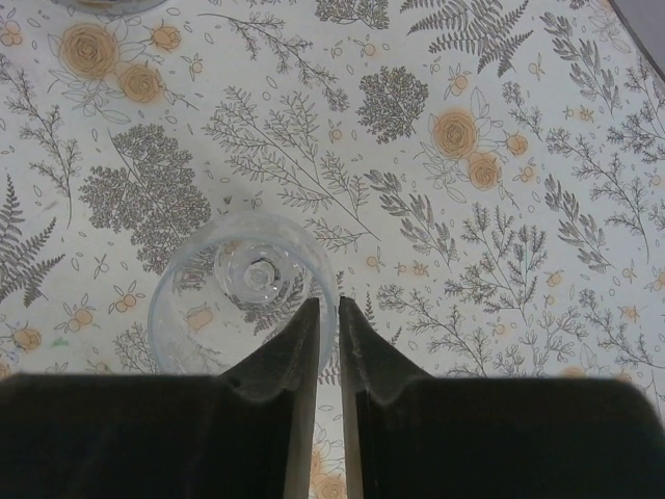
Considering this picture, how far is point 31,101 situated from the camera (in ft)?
0.964

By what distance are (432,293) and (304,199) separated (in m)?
0.136

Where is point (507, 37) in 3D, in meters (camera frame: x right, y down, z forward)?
(0.147, -0.182, 0.340)

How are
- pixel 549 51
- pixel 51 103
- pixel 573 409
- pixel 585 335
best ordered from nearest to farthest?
pixel 573 409 → pixel 51 103 → pixel 549 51 → pixel 585 335

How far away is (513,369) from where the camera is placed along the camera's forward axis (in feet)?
1.222

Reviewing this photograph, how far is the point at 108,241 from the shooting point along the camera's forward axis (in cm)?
31.1

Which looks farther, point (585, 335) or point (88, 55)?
point (585, 335)

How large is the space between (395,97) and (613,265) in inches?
10.09

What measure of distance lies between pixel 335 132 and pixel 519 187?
16.8 centimetres

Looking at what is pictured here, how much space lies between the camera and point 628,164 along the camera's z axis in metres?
0.368

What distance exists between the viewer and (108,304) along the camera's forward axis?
316 millimetres

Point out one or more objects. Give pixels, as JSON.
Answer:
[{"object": "clear wine glass", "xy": [244, 287]}]

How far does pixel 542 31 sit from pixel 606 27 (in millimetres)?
61

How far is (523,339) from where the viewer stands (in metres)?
0.371

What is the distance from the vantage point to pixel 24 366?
1.022 feet

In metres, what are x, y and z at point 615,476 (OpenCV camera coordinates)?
(0.020, 0.016, 0.029)

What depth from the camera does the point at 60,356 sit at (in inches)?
12.38

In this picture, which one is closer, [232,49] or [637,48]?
[232,49]
